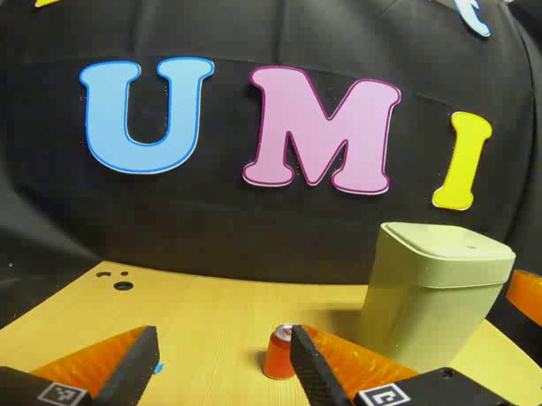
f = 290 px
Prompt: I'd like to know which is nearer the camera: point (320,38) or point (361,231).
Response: point (320,38)

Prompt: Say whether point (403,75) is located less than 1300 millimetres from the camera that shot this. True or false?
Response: true

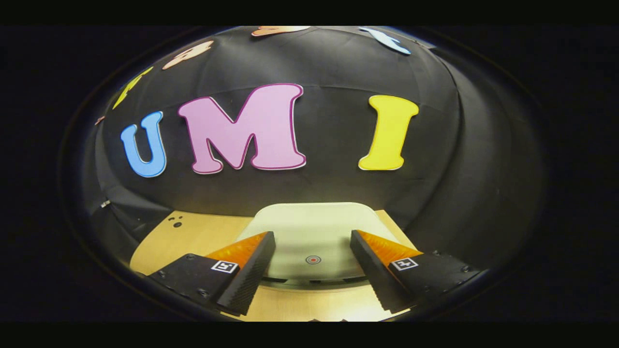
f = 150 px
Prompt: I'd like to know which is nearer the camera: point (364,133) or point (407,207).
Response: point (364,133)

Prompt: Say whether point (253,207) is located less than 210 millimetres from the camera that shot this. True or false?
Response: false

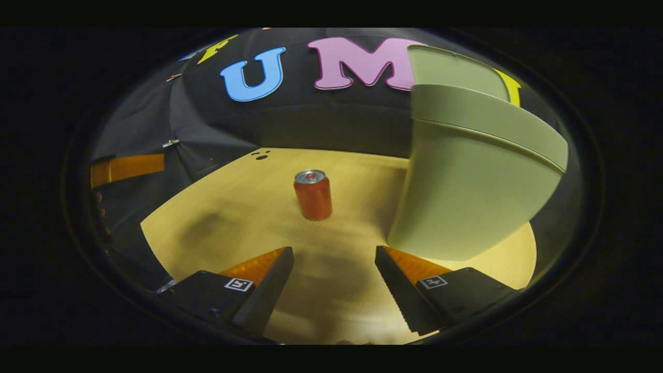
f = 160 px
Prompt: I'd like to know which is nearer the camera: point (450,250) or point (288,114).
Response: point (450,250)

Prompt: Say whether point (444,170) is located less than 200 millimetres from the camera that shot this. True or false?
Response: true

